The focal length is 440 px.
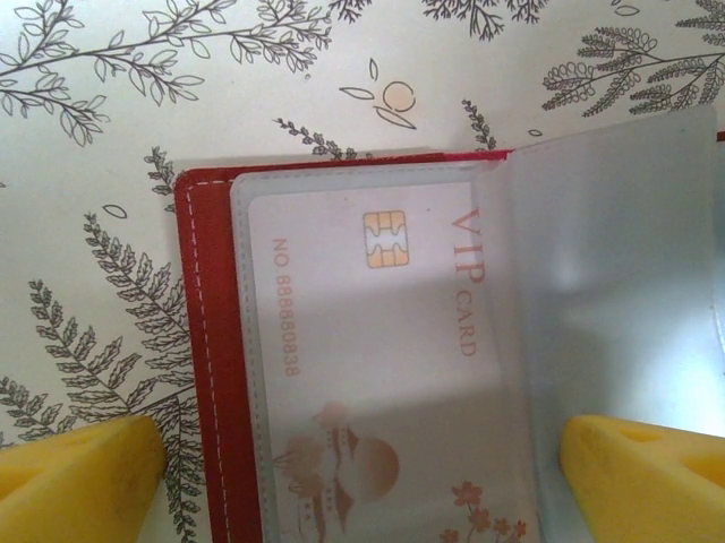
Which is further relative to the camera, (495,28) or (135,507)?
(495,28)

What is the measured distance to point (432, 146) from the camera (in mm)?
102

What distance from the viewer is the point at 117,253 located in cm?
9.5

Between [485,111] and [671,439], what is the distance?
0.08 meters

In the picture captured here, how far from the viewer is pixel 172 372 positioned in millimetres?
96

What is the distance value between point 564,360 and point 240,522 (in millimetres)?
77

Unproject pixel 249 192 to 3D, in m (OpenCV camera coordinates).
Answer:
(-0.024, -0.016, 0.091)

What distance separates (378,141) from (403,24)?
29 millimetres

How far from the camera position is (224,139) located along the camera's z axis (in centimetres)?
9.8

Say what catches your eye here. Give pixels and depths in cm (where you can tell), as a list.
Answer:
- pale card printed VIP (374, 328): 9.0 cm
- loose clear sleeve leaf (612, 283)

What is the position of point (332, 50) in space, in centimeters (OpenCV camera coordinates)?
(-0.8, -5.1, 10.1)

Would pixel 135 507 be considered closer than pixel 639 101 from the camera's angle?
Yes

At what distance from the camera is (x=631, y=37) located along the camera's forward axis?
0.11 metres

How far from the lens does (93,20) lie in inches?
3.78

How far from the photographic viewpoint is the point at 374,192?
9.4 cm

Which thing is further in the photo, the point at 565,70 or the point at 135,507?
the point at 565,70

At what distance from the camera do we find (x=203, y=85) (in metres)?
0.10

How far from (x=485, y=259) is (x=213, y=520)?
0.08 meters
